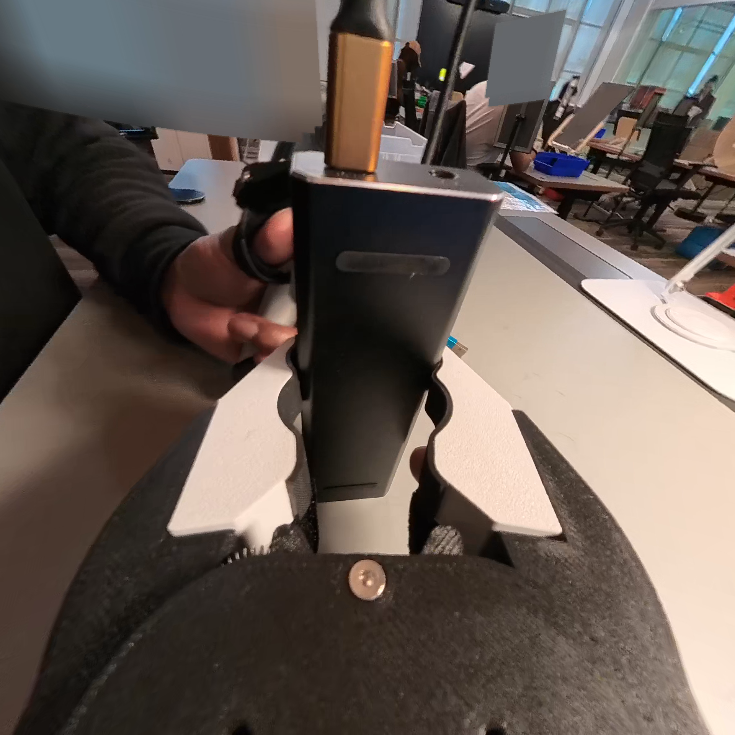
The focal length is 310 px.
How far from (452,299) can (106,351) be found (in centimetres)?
27.7

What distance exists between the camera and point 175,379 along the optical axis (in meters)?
0.23

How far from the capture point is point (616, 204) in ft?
12.13

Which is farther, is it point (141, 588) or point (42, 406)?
point (42, 406)

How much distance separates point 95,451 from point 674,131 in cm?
445.5

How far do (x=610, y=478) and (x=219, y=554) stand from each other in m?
0.25

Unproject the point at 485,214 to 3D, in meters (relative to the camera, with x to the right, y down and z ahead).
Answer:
(0.028, -0.037, 0.074)

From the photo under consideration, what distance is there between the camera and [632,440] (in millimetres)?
240

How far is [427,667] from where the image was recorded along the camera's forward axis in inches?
1.65

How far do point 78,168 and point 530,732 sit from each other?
433mm

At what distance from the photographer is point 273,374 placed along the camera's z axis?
0.348 ft

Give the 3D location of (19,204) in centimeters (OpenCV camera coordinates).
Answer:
(-27.2, -12.8, 24.1)

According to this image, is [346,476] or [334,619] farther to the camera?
[346,476]

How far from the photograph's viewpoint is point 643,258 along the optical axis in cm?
311.1

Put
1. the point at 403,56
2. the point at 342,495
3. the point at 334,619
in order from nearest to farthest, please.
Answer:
the point at 334,619 → the point at 342,495 → the point at 403,56

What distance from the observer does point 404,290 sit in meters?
0.09

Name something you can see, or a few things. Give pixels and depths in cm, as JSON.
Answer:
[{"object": "white table", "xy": [557, 397], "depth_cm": 26.4}, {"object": "dark brushed-metal hub", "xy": [381, 317], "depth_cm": 9.1}]

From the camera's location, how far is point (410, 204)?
71 mm
